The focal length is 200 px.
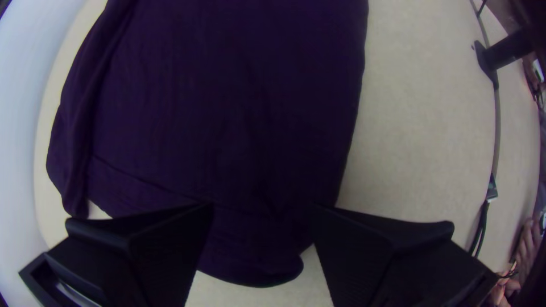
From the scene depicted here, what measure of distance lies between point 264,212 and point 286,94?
0.269ft

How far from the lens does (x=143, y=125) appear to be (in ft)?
0.480

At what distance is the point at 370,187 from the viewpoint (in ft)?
0.392

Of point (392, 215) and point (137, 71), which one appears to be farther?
point (137, 71)

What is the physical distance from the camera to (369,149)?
4.71 inches

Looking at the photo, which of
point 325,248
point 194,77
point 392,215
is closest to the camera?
point 325,248

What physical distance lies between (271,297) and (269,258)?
0.132 ft

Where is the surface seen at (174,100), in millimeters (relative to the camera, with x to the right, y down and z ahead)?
(-67, -45, 141)

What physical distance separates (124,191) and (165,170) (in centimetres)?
5.8

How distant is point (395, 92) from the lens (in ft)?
0.378

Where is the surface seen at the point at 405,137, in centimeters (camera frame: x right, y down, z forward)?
(10.7, -1.4, 11.4)

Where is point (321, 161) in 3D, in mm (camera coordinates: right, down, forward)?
(41, 2, 124)

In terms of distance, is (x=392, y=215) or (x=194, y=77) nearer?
(x=392, y=215)

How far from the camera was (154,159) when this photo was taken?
0.473ft

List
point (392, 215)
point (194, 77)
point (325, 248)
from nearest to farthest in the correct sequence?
point (325, 248), point (392, 215), point (194, 77)

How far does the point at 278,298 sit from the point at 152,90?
206 millimetres

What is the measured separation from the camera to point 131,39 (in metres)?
0.152

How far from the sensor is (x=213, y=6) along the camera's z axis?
136 mm

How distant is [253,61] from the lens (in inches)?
5.09

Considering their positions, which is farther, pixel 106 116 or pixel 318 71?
pixel 106 116

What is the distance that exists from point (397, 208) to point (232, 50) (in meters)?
0.172

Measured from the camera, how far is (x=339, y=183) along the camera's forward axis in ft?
0.405

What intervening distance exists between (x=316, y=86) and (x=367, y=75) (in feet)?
0.138
